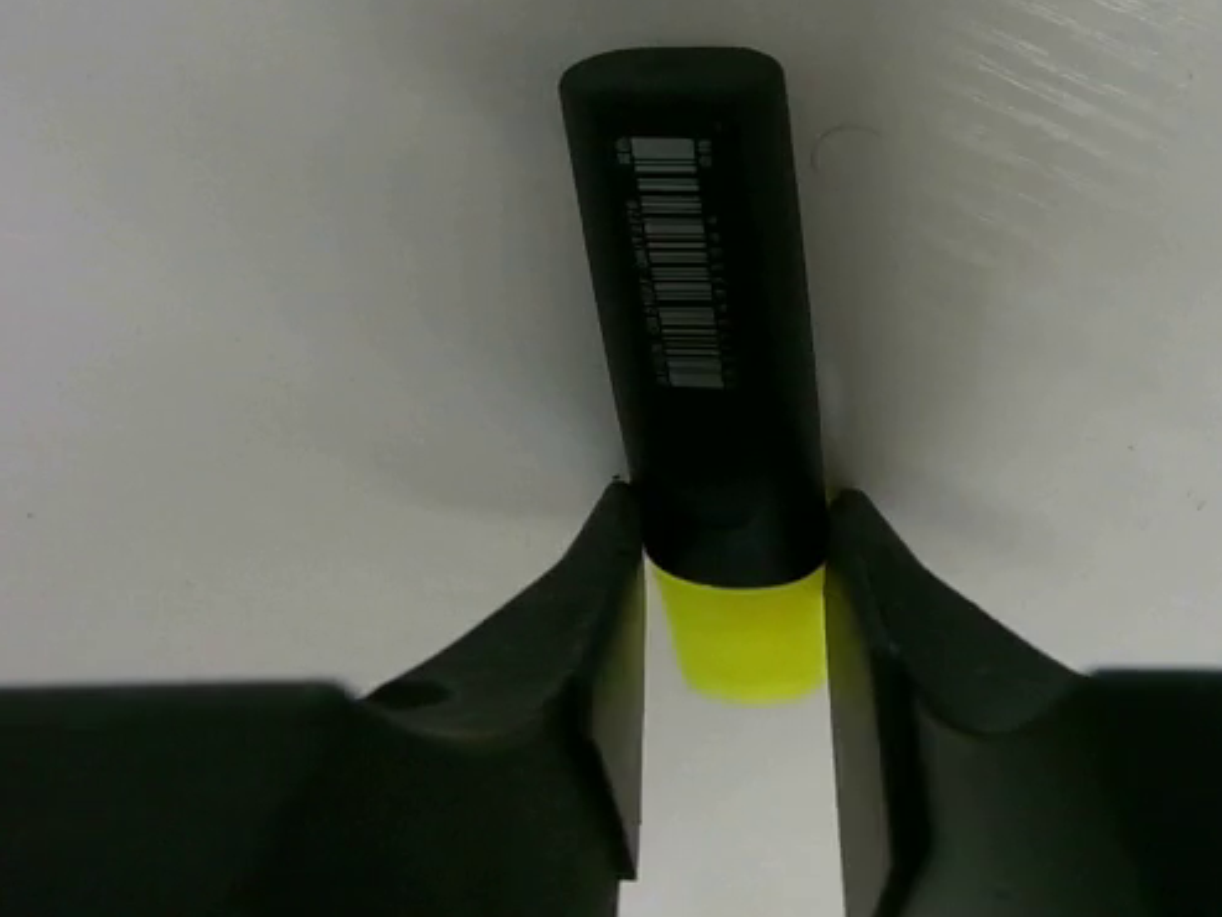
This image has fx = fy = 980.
Edge to edge, how wide is the yellow highlighter near <677, 130>? Answer in a sentence. I'd put it at 0.025 m.
Camera-to-yellow highlighter near <677, 130> range? Answer in a sentence. It's roughly 0.100 m from the lens.
